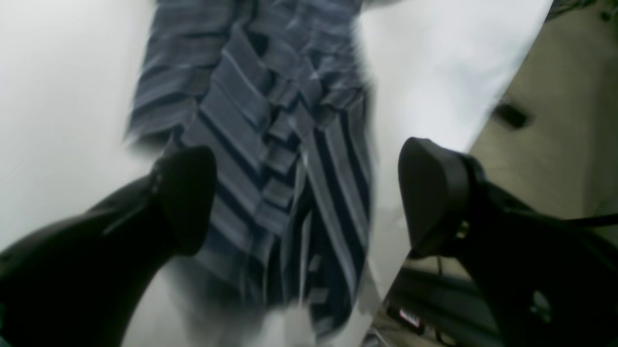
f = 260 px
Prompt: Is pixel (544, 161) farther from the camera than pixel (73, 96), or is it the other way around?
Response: Pixel (544, 161).

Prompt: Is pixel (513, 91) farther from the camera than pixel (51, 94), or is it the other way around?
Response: Pixel (513, 91).

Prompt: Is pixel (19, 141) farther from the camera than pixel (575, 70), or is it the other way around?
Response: Pixel (575, 70).

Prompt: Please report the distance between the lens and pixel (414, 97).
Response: 28.2 centimeters.

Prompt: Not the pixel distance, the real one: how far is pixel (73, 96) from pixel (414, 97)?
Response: 34.3 centimeters.

